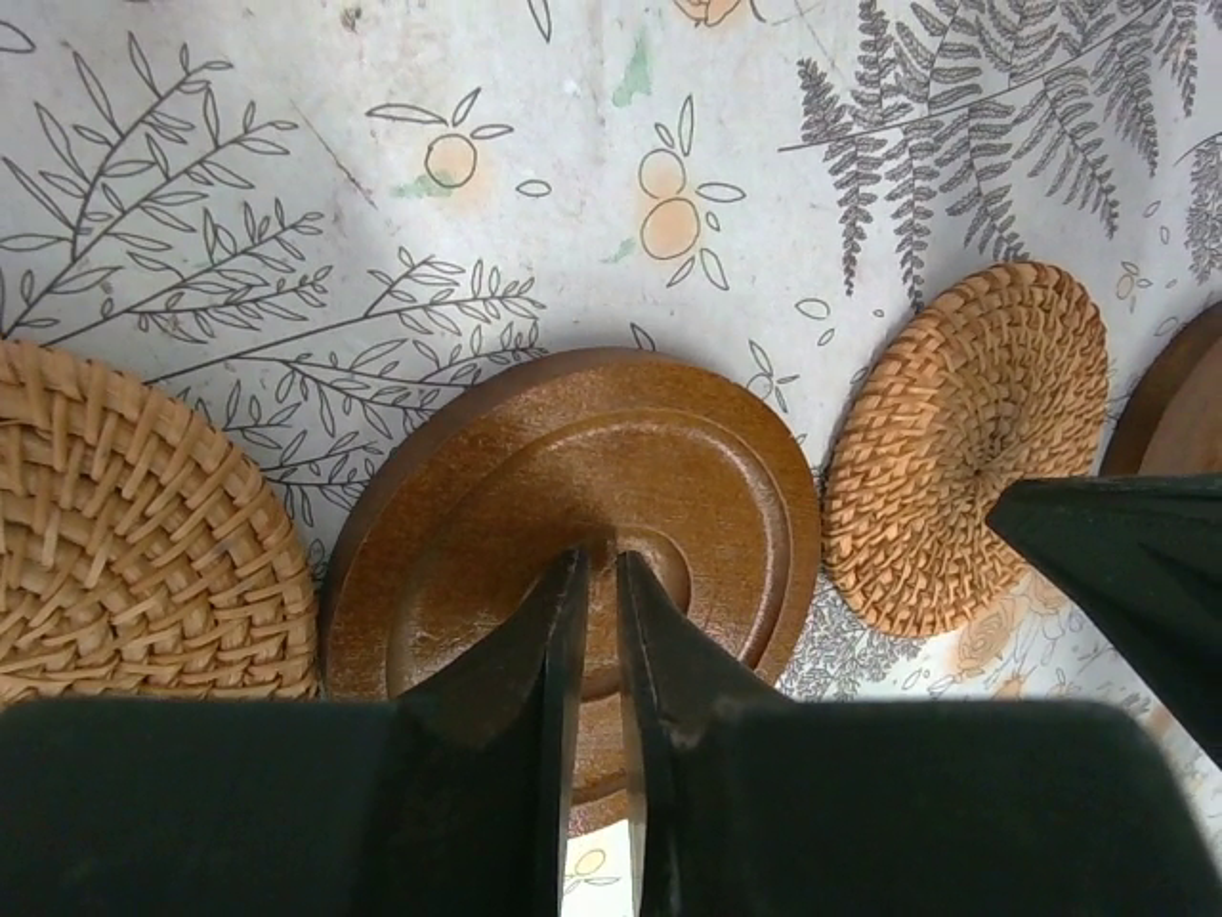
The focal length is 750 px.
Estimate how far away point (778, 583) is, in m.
0.172
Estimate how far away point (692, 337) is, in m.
0.150
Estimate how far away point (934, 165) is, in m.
0.164
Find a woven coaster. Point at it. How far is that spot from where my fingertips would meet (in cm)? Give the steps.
Where the fingertips would meet: pixel (597, 562), depth ≈ 14.9 cm
Woven coaster: pixel (986, 396), depth ≈ 19.1 cm
Ahead = object depth − fingertip depth = 19.1 − 14.9 = 4.2 cm
Right of the fingertips ≈ 9.9 cm
Down from the fingertips ≈ -3.7 cm
Straight-line distance = √(ahead² + right² + down²) = √(4.2² + 9.9² + (-3.7)²) = 11.4 cm
